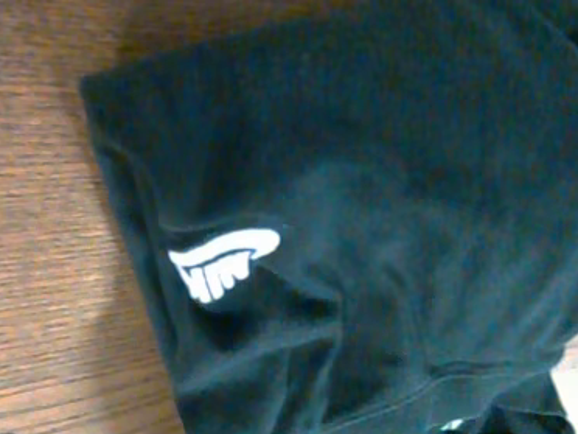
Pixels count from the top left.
In the image, the cloth @ (365, 157) is, relative to the white logo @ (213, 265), on the right.
For the white logo versus the cloth @ (365, 157) in the camera frame, the vertical direction is down.
